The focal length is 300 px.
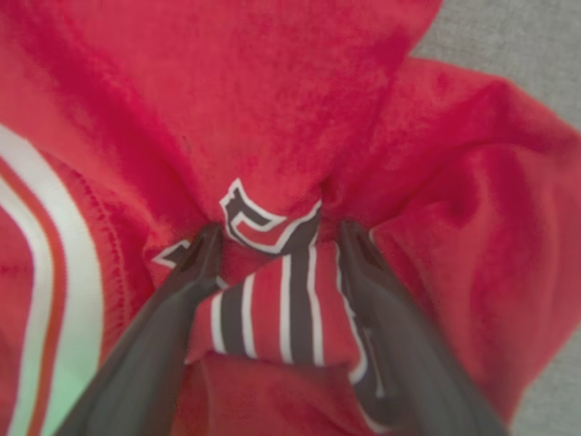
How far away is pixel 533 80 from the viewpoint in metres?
0.081

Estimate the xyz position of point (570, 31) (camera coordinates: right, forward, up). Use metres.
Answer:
(0.081, 0.078, 0.054)

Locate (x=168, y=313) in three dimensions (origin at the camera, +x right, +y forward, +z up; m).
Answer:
(-0.029, 0.070, -0.022)

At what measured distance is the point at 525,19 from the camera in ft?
0.255

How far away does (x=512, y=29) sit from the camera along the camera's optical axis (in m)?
0.079

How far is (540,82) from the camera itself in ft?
0.265

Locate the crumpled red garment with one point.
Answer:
(284,90)

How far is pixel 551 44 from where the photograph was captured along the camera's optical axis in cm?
7.9

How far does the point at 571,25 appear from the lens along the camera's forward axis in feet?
0.253

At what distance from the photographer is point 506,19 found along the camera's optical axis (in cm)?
7.8

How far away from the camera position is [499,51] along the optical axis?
0.080 m
